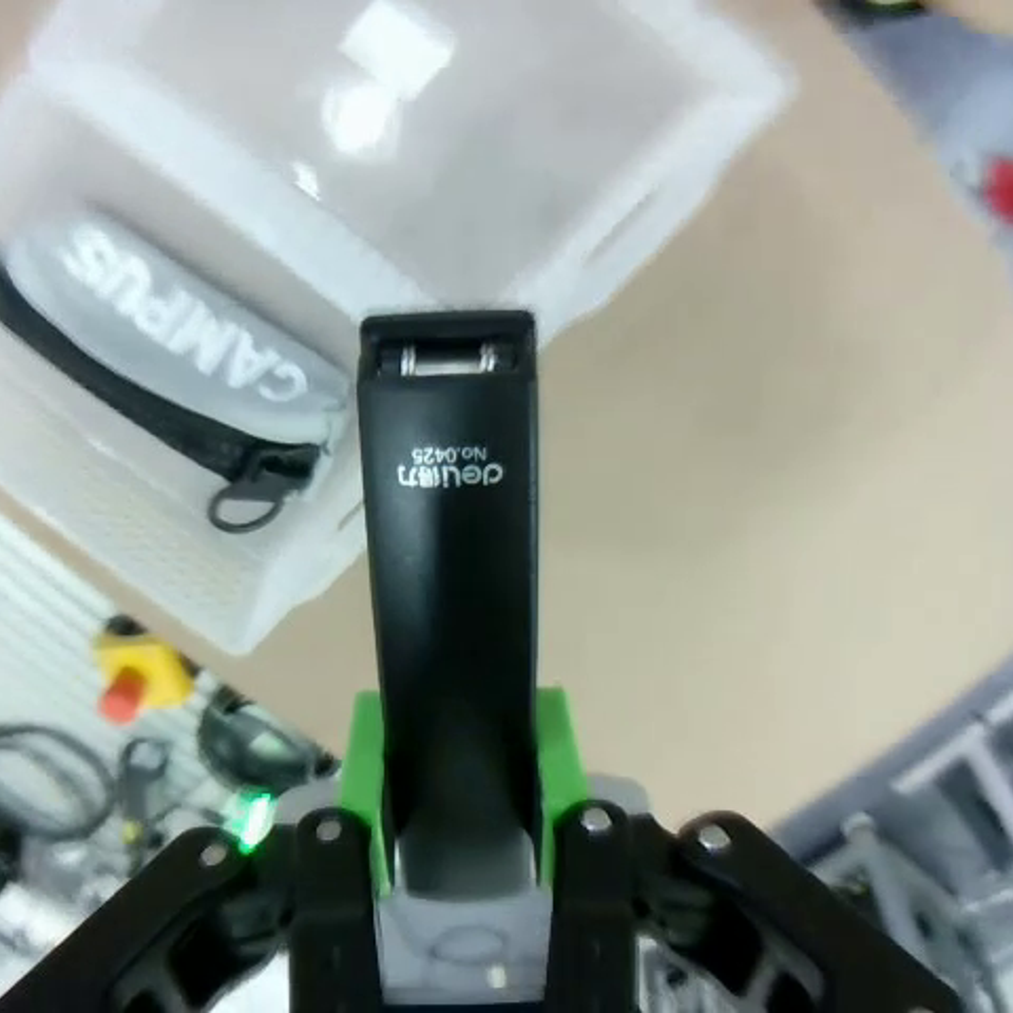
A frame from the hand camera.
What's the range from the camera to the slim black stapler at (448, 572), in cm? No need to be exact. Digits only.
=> 12
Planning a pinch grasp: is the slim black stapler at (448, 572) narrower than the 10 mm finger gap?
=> no
